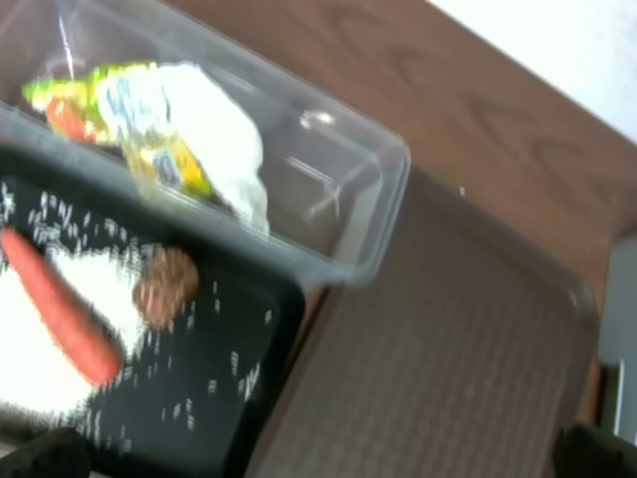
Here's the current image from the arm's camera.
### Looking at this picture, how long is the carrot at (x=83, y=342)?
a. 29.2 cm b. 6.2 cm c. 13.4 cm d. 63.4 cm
c. 13.4 cm

